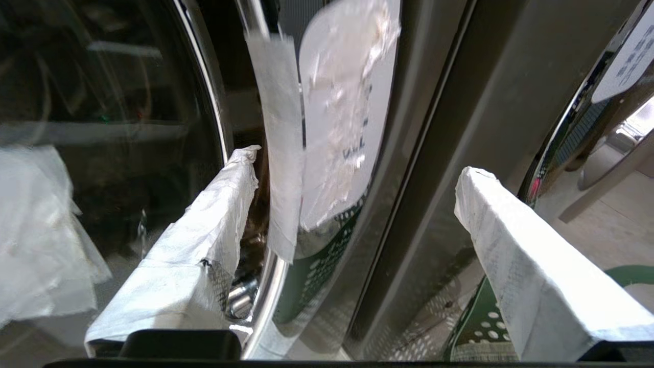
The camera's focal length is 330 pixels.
Question: Quick one: depth of pixel (449,99)? No need to be exact. Answer in a sentence.
Answer: Relative to the camera, pixel (449,99) sits at a depth of 207 millimeters.

Question: What's the distance to pixel (443,145) from the camera position? No need to be exact. Answer in a sentence.
Answer: The range from the camera to pixel (443,145) is 228 millimeters.

Question: depth from camera for pixel (481,58)
No need to be exact. Answer in a sentence.
Answer: Pixel (481,58) sits 185 millimeters from the camera.

Question: Camera distance of pixel (449,19)? No need to be exact. Answer in a sentence.
Answer: Relative to the camera, pixel (449,19) sits at a depth of 172 millimeters.

Question: Is the camera closer to pixel (457,73) than to pixel (405,189)? Return a boolean.
Answer: true

